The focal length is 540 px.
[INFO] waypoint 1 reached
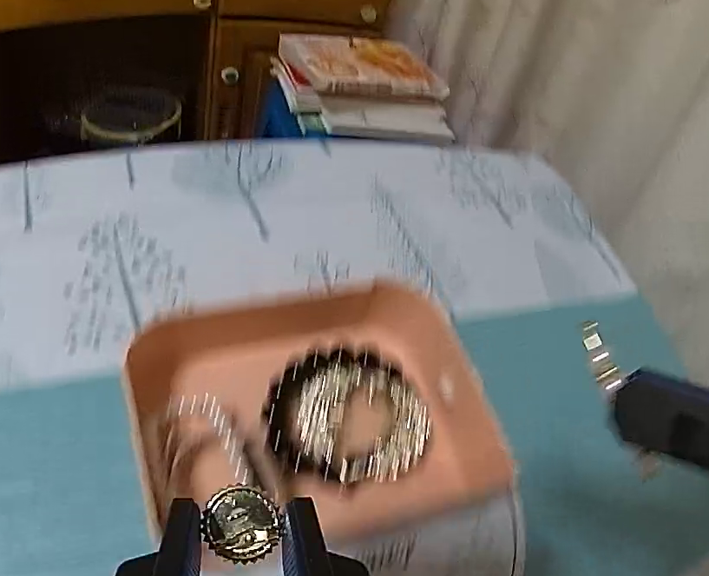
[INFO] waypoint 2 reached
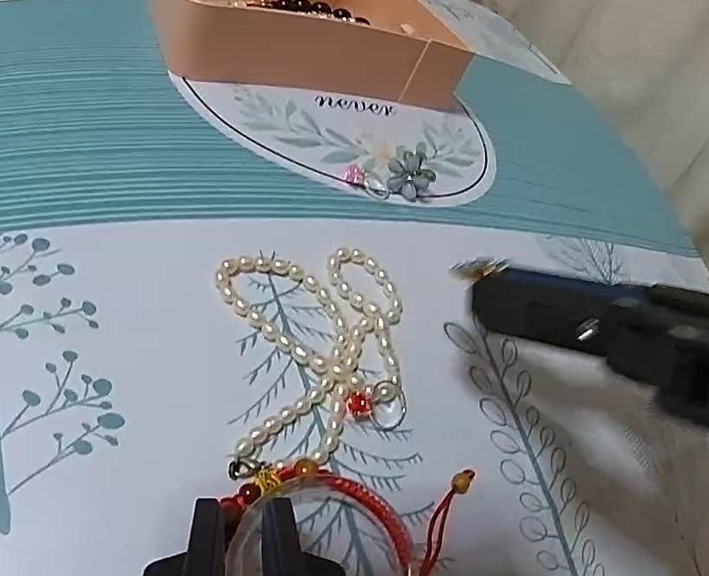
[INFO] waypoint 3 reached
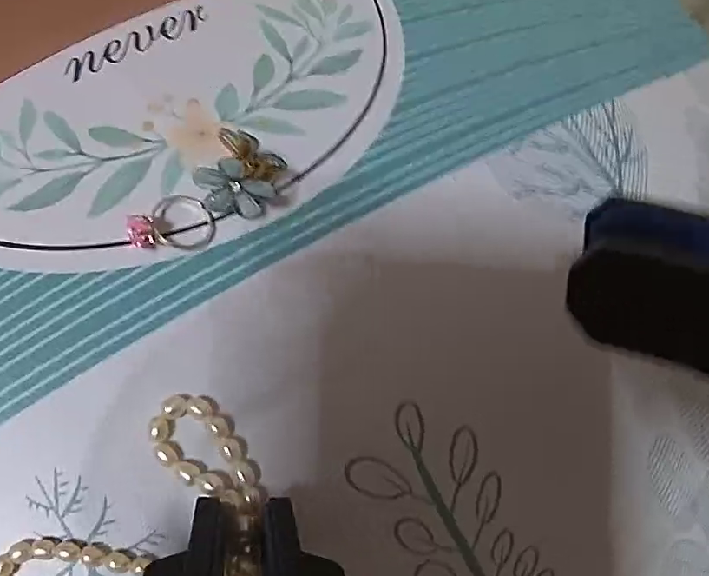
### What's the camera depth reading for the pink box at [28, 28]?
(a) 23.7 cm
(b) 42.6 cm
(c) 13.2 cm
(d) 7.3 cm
c

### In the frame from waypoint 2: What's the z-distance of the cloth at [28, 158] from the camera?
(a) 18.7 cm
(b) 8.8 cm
a

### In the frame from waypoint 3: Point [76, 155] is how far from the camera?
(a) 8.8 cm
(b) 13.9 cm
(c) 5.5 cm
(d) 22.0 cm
b

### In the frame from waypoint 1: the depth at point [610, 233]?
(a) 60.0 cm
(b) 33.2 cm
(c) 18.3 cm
a

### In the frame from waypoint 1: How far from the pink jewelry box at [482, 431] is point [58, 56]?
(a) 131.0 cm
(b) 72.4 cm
a

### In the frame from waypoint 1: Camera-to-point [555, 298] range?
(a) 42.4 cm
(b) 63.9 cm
a

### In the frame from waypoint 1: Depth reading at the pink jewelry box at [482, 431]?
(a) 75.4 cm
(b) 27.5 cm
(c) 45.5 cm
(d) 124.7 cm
b

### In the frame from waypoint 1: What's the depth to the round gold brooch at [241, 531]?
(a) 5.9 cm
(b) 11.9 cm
b

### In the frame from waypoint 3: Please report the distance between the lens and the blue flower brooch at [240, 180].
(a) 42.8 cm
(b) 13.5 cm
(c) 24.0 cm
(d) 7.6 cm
b

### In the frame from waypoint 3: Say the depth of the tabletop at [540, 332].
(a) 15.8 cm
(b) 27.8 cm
a

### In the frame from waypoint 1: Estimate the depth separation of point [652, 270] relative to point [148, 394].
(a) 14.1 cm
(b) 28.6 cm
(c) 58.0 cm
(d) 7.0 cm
b

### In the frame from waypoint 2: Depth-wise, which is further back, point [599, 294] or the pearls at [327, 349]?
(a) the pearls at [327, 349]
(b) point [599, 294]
a

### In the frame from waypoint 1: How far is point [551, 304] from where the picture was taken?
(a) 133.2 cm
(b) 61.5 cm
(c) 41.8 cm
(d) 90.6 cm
c

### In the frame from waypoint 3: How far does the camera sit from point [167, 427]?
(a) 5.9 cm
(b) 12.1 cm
b

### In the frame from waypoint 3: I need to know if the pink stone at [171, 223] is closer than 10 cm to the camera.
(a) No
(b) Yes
a

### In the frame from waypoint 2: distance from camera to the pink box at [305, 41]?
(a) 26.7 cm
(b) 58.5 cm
a

